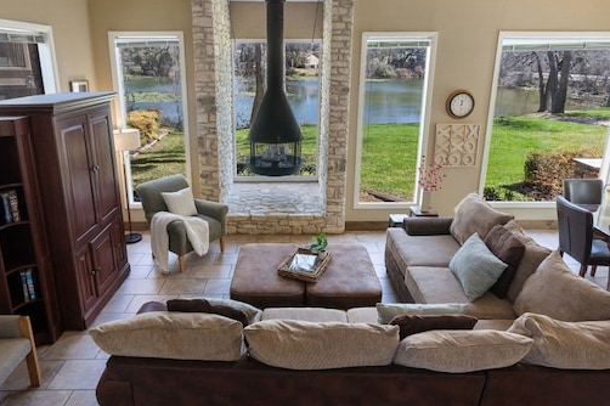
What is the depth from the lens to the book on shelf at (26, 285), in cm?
324.2
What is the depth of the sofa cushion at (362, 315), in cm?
306.2
